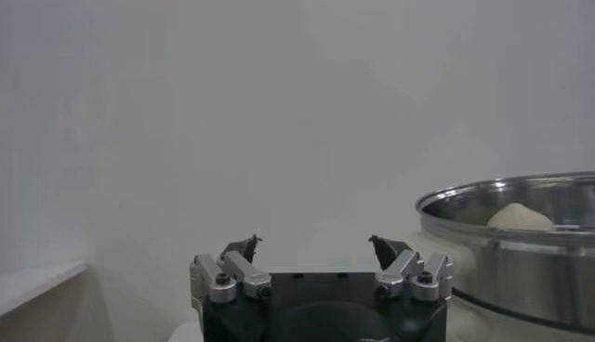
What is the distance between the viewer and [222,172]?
0.61m

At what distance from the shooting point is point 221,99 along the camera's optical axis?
598 millimetres

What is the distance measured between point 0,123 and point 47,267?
0.972ft

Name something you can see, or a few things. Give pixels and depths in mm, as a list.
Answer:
- bun (521, 217): 380 mm
- pot (521, 256): 238 mm

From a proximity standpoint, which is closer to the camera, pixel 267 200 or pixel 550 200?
pixel 550 200

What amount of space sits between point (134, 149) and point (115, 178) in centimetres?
7.2

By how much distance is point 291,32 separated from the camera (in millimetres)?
589

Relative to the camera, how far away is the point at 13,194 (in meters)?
0.60

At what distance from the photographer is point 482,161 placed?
0.63 m

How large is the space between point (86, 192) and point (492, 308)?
2.273ft

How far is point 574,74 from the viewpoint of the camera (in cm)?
60.7

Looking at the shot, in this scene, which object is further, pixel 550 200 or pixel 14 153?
pixel 14 153

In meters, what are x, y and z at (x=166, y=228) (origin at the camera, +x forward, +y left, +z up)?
(0.625, 0.271, -0.114)

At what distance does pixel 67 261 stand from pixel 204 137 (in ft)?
1.27

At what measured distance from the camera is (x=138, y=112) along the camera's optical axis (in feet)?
1.95

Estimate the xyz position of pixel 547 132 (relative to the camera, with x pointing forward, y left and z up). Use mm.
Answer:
(623, -511, 82)

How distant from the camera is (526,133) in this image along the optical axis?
2.044 feet
